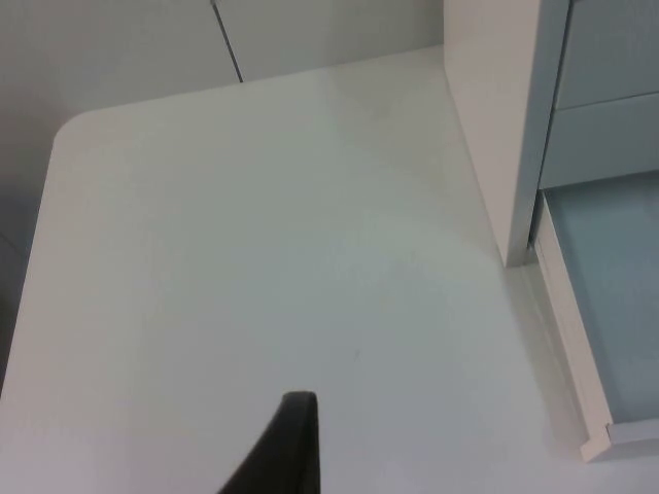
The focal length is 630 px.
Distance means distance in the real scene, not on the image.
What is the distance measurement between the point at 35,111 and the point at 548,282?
22.63 inches

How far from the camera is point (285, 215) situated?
59.3cm

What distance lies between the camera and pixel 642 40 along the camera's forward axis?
34.2cm

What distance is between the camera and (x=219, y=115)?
683 mm

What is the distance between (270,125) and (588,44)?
382mm

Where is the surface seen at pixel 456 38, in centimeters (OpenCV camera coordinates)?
(11.1, -19.8, 57.1)

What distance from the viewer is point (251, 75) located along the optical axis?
70.0 centimetres

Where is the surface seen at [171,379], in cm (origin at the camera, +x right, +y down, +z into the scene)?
(-13.2, 9.9, 51.7)

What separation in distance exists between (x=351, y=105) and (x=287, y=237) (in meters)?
0.17

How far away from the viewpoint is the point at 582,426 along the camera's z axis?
44.7 centimetres

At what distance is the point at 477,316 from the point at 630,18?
248mm

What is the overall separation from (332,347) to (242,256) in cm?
12.8

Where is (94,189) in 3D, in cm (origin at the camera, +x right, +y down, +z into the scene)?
(-24.5, -7.0, 65.1)

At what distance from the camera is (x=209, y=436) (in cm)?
48.5

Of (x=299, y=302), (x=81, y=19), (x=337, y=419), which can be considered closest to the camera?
(x=337, y=419)

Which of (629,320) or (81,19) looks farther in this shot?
(81,19)

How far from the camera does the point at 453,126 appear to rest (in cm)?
62.2

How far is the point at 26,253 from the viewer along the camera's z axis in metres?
0.92

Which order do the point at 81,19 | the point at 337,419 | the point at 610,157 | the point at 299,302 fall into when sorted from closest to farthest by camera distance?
the point at 610,157 → the point at 337,419 → the point at 299,302 → the point at 81,19

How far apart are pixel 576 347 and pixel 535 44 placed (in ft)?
0.76

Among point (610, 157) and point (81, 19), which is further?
point (81, 19)

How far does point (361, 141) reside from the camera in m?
0.63

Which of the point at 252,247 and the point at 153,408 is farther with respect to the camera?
the point at 252,247
